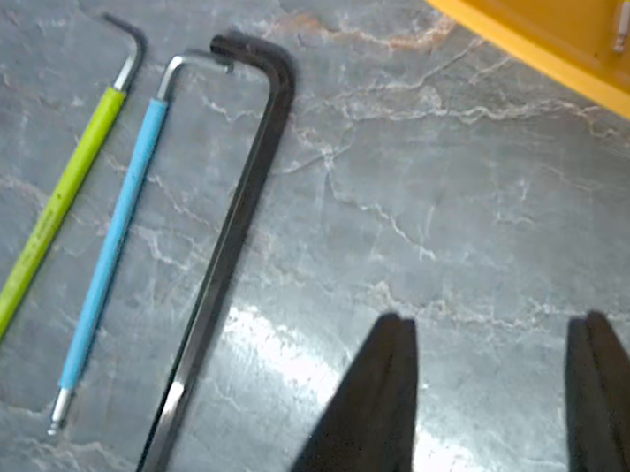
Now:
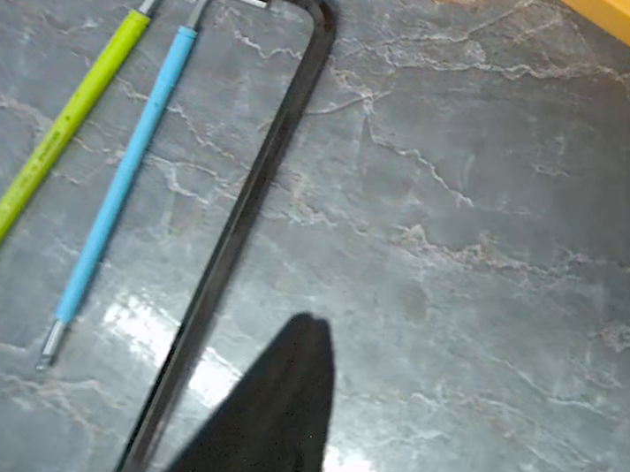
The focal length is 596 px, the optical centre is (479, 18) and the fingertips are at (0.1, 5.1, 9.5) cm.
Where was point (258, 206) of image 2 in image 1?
[231, 269]
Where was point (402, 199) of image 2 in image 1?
[365, 255]
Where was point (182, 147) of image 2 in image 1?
[162, 215]
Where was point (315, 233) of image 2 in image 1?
[285, 294]
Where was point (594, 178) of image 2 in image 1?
[558, 223]
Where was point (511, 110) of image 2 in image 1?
[469, 155]
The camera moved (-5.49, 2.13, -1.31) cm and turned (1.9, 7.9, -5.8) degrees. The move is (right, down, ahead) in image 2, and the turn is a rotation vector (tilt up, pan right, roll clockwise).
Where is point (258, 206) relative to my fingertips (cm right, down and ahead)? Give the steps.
Same point in image 1: (231, 269)
Lens distortion: small
With the camera's turn undone = (231, 269) rotated by (-1.9, -7.9, 5.8) degrees = (95, 279)
Parallax in x = 95 - 258 = -163 px
Pixels from centre = 95 - 479 = -384 px
Depth = (focal length * move right - pixels from centre * move ahead) / parallax = (596 * (-5.49) - (-384) * (-1.31)) / (-163) = (-3272.04 - 503.04) / (-163) = -3775.08 / (-163) = 23.2 cm
Right of the camera: about -8.6 cm
Down from the camera: about 6.8 cm
From the fingertips = (right, down, depth) - fingertips = (-8.6, 6.8, 23.2) - (0.1, 5.1, 9.5) = (-8.7, 1.7, 13.7) cm
If I closed now, would that point be between the fingertips? no
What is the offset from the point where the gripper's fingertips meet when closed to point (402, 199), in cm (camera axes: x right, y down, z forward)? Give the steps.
Same point in image 1: (365, 255)
Lens distortion: small
With the camera's turn undone = (365, 255) rotated by (-1.9, -7.9, 5.8) degrees = (249, 271)
Parallax in x = 249 - 402 = -153 px
Pixels from centre = 249 - 479 = -230 px
Depth = (focal length * move right - pixels from centre * move ahead) / parallax = (596 * (-5.49) - (-230) * (-1.31)) / (-153) = (-3272.04 - 301.3) / (-153) = -3573.34 / (-153) = 23.4 cm
Right of the camera: about -3.0 cm
Down from the camera: about 6.6 cm
From the fingertips = (right, down, depth) - fingertips = (-3.0, 6.6, 23.4) - (0.1, 5.1, 9.5) = (-3.1, 1.5, 13.9) cm
If I closed now, would that point be between the fingertips? no
